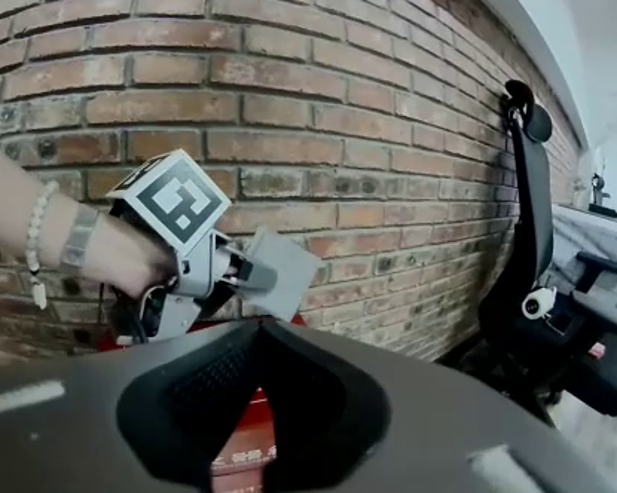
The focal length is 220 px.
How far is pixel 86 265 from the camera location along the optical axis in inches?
4.76

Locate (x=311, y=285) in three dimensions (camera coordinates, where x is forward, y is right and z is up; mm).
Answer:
(467, 7, -81)

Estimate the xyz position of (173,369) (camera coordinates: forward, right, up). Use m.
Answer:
(0.059, -0.040, -0.040)

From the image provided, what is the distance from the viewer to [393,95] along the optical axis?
0.40 meters

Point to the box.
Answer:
(232, 444)

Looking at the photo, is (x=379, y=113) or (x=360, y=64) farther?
(x=379, y=113)

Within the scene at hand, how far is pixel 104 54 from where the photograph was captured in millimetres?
169

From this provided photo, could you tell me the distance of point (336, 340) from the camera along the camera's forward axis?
93 millimetres

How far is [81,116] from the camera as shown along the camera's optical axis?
7.42 inches

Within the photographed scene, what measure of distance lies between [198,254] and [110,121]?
0.27 m

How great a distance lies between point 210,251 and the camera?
17.1 cm

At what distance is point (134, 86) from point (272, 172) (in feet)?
0.84

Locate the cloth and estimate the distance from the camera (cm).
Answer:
(280, 273), 28.3 cm

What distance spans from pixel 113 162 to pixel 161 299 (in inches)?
9.53

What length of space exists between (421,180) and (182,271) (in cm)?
53.5

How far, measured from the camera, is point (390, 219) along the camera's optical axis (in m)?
0.50

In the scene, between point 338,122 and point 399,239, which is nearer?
point 338,122

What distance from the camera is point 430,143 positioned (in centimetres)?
48.3
